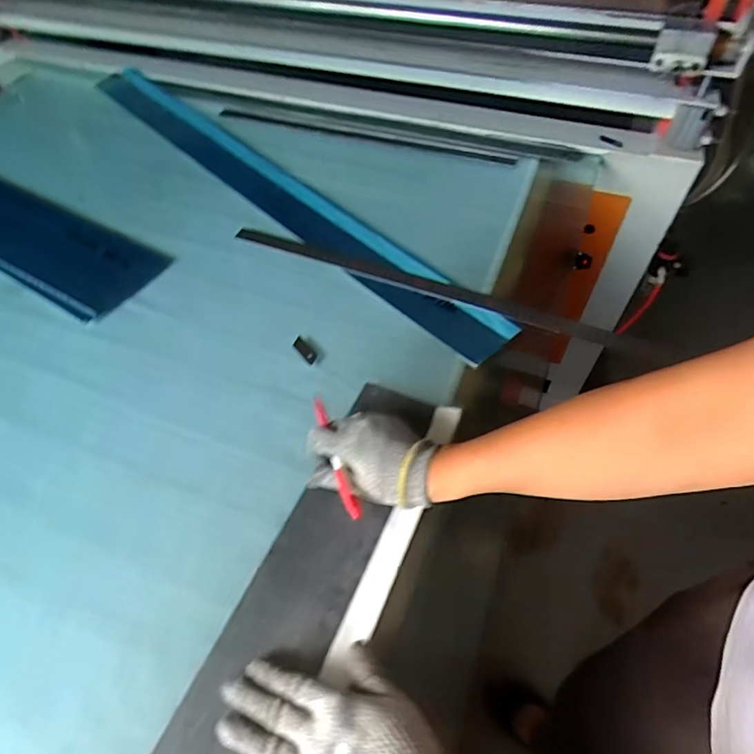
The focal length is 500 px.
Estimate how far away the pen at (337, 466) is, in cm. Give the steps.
Edges: (313, 401), (357, 520)
Actual span parallel to the image plane ≈ 12.5 cm
Apparent span = sqrt((357 - 313)^2 + (520 - 401)^2) = 127 px
Depth = focal length * actual span / apparent span = 500 * 12.5 / 127 = 49.2 cm
